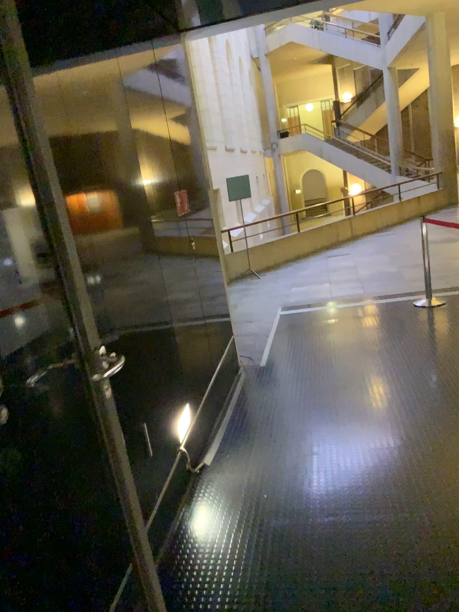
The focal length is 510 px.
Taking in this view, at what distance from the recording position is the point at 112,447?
1480 millimetres

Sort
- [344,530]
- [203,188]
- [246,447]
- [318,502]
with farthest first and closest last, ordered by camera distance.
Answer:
[203,188] > [246,447] > [318,502] > [344,530]

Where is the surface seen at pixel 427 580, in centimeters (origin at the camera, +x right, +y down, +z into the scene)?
(73, 103, 185)

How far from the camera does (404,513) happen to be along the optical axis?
2.24 m

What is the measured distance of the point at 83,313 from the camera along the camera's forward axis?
1.39 metres

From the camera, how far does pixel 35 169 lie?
4.22 feet

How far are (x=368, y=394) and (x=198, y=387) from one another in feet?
3.93

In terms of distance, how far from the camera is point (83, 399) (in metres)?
1.46

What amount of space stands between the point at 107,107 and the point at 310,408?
89.8 inches

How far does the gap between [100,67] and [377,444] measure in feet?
7.84

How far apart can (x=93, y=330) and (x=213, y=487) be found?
1.60 meters

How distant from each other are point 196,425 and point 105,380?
1.84m

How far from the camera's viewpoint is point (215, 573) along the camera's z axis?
2059 millimetres

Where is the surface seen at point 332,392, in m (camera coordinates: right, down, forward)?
(0.75, 0.67, 3.67)

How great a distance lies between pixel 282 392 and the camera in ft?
12.5

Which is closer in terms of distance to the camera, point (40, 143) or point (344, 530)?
point (40, 143)

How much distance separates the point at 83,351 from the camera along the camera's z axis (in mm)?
1408

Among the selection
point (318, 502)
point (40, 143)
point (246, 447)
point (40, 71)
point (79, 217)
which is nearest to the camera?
point (40, 143)

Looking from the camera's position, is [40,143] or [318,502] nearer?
[40,143]

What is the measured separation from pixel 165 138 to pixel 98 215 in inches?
54.3

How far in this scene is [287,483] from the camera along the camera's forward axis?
2.63 meters

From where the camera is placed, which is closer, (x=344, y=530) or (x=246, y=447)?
(x=344, y=530)

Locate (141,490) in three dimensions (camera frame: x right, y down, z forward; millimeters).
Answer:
(-399, 871, 2311)
